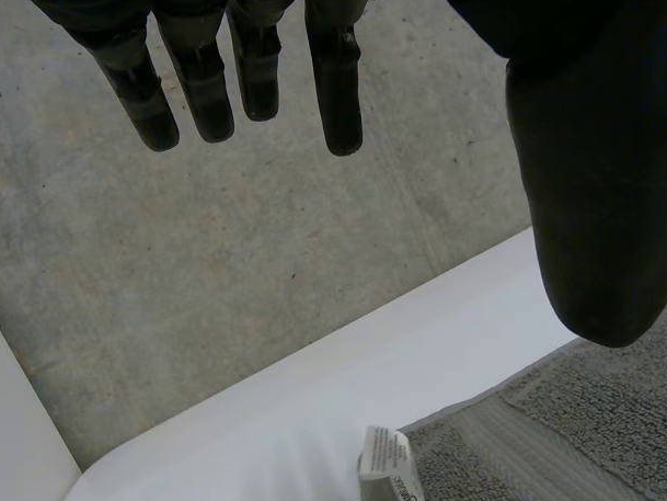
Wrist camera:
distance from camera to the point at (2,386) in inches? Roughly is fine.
19

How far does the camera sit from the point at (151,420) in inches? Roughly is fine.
23

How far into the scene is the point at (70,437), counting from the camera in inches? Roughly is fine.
22

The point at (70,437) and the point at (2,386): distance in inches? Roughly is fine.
5

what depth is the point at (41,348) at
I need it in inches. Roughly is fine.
22

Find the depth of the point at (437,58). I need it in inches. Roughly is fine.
26

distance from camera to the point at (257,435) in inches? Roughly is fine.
17

